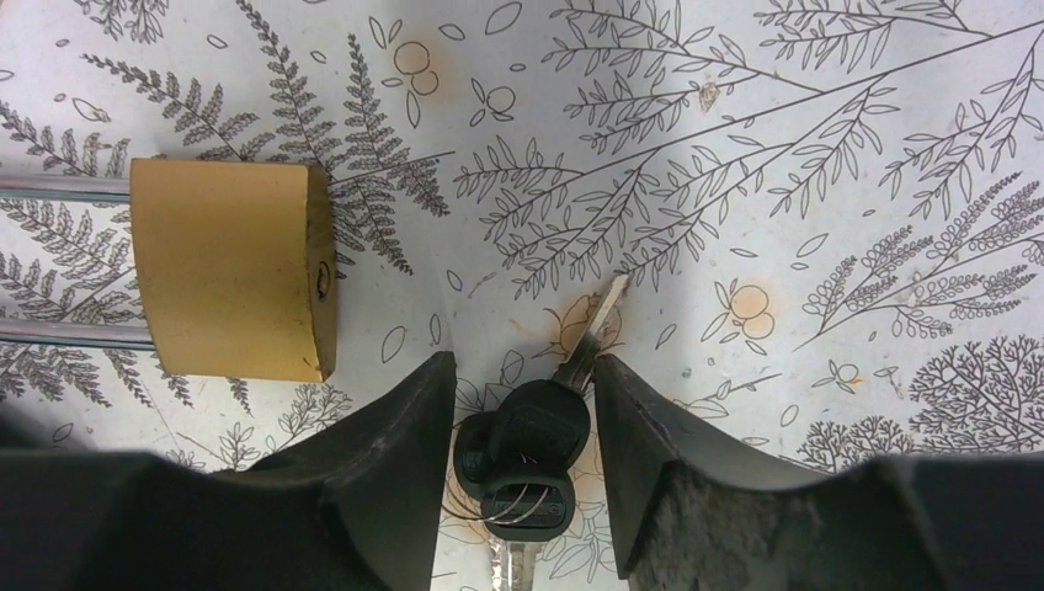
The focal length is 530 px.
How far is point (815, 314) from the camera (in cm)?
14.6
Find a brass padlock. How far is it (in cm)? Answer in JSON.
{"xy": [229, 218], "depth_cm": 12.7}
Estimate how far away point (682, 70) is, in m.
0.131
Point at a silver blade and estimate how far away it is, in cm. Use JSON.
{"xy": [570, 376], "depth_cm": 15.2}
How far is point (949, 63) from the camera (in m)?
0.129
